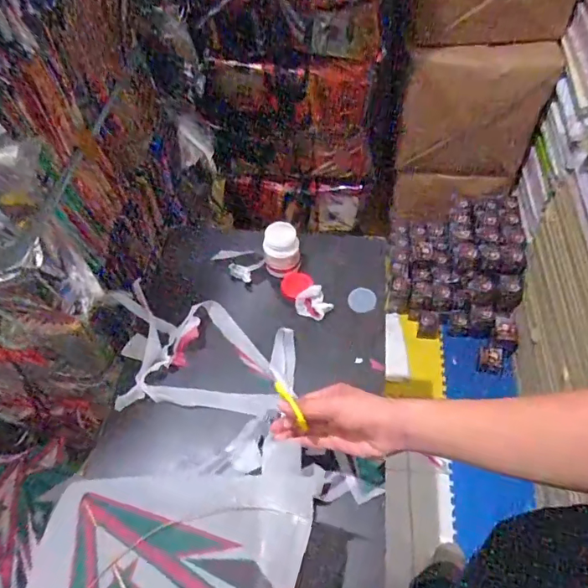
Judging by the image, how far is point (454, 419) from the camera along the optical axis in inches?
19.04

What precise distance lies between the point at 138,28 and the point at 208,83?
20.0 centimetres

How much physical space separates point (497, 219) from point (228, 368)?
98.3 centimetres

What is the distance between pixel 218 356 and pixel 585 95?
1004mm

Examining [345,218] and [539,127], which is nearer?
[539,127]

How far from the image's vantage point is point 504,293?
1.381m

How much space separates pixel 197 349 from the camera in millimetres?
731

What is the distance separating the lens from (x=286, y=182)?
1.428m

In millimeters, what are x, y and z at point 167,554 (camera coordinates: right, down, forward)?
(-142, 293, 536)

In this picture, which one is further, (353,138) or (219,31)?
(353,138)

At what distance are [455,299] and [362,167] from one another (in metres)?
0.481

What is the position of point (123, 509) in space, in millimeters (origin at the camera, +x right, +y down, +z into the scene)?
(-208, 264, 584)

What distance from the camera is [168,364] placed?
2.327 ft

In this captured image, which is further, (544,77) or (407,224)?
(407,224)

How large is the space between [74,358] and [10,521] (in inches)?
15.09

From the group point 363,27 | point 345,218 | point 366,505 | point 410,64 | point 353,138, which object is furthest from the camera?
point 345,218

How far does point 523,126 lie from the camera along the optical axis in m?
1.312

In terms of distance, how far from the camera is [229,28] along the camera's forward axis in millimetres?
1059

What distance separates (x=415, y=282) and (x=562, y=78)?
0.636 m

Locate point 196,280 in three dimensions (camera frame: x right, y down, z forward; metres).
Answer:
(-0.165, -0.023, 0.808)

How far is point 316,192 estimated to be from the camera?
1.430 meters

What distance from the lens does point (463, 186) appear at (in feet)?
4.930

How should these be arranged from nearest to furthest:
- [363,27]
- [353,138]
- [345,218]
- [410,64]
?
1. [363,27]
2. [410,64]
3. [353,138]
4. [345,218]
